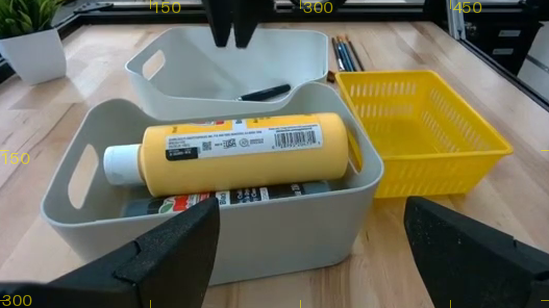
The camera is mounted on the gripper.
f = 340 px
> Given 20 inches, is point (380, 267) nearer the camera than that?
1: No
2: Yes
2
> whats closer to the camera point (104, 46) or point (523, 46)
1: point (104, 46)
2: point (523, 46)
1
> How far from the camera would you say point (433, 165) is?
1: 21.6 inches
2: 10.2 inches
2
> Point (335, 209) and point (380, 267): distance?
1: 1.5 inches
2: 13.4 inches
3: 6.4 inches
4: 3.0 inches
4
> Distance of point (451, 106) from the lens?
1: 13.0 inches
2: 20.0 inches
1
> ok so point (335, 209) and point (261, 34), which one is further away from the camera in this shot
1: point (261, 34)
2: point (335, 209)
1
